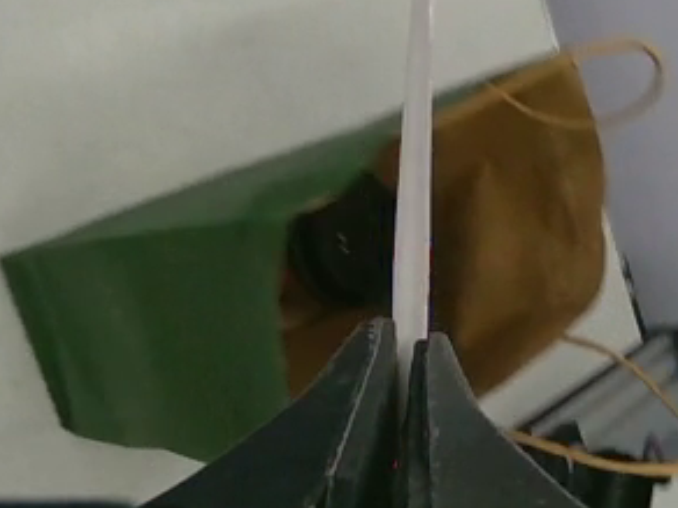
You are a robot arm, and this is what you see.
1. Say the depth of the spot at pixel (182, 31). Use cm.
64.0 centimeters
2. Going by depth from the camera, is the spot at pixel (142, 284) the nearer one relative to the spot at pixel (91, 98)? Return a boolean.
True
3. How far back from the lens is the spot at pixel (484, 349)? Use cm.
47.3 centimeters
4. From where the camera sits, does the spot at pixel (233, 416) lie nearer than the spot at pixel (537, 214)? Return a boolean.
True
